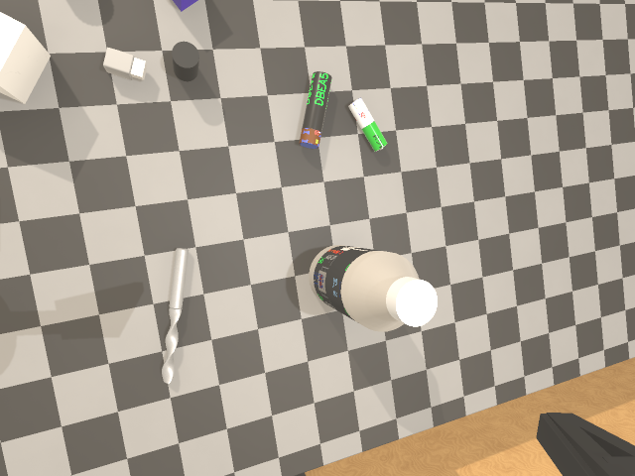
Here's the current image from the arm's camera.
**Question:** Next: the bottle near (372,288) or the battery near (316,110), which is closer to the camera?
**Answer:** The bottle

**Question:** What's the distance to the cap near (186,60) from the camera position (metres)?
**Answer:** 0.311 metres

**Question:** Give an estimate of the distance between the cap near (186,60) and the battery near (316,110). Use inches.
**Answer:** 4.4 inches

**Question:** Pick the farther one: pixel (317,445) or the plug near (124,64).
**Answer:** Pixel (317,445)

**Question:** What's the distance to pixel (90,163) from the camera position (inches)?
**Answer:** 12.7 inches

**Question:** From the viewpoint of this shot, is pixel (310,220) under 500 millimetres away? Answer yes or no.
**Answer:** Yes

